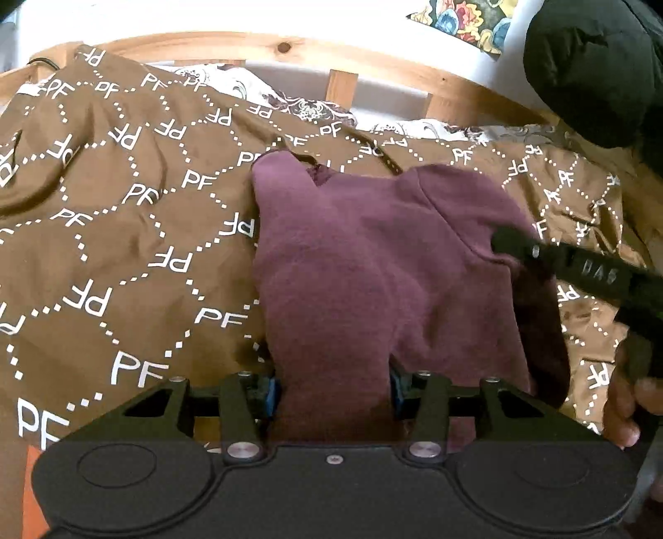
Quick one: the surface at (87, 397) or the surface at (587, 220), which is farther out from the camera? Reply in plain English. I'd go with the surface at (587, 220).
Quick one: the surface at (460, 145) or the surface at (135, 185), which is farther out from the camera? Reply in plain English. I'd go with the surface at (460, 145).
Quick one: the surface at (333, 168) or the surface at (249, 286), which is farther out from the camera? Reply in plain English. I'd go with the surface at (333, 168).
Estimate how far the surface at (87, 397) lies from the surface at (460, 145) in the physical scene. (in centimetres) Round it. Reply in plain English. Straight line: 50cm.
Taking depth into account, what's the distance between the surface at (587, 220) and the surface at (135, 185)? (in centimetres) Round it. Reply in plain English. Somewhere around 57cm.
